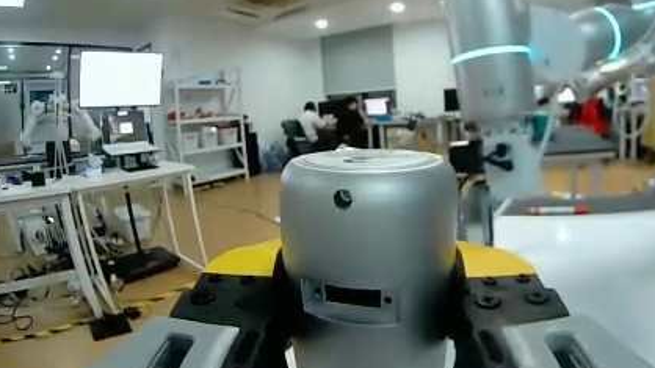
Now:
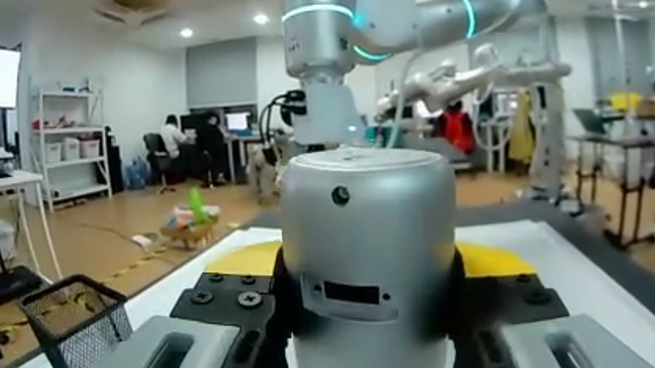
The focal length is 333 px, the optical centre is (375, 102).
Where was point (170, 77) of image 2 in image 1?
[306, 65]
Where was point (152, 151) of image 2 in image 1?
[291, 136]
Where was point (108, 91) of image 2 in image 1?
[245, 82]
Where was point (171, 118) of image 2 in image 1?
[310, 105]
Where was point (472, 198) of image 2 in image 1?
[609, 186]
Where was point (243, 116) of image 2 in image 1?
[382, 102]
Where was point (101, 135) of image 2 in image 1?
[238, 123]
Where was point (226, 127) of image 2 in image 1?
[365, 112]
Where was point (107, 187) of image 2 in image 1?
[244, 171]
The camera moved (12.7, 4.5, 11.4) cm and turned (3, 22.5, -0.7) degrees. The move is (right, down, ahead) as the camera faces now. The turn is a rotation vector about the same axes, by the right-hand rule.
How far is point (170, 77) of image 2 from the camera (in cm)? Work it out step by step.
In image 1: (306, 65)
Lens distortion: too large to triangulate
Depth ≈ 515.2 cm
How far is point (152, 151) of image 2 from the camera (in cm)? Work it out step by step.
In image 1: (291, 136)
Lens distortion: too large to triangulate
Depth ≈ 443.9 cm
